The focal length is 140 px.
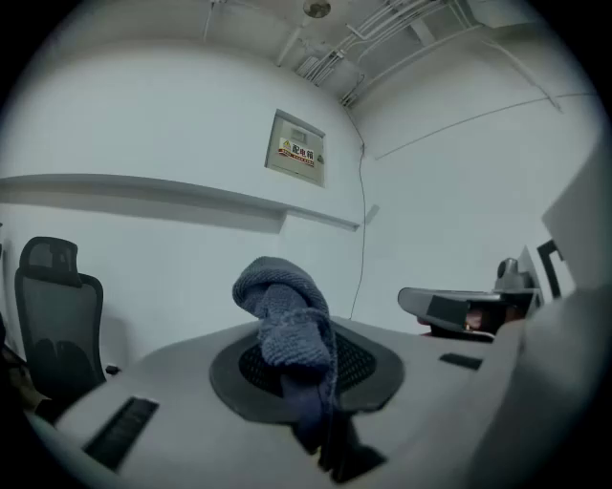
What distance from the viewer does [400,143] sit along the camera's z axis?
0.997 meters

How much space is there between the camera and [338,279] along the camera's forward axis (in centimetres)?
108.2

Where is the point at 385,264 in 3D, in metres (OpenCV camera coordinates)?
(0.638, 0.156, 1.066)

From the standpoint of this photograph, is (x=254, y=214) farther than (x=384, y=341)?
Yes

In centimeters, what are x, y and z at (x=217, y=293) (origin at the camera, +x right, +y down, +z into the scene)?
(-49.5, 27.5, 71.0)

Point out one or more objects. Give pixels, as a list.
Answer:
- cloth [290, 322]

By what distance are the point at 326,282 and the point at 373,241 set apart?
55.1 cm

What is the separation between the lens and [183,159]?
506mm

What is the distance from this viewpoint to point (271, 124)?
0.786m

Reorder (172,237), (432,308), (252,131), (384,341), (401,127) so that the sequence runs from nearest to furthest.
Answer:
(384,341), (432,308), (172,237), (252,131), (401,127)

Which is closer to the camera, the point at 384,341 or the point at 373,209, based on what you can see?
the point at 384,341

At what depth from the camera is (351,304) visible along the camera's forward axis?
115.3 cm

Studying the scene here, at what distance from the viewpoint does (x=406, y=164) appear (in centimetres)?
96.3

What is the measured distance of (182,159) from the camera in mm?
503

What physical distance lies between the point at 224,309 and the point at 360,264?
1113 mm

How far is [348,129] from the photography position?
1263mm

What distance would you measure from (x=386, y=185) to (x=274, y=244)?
41.39 inches

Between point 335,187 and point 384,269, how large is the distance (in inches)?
29.91
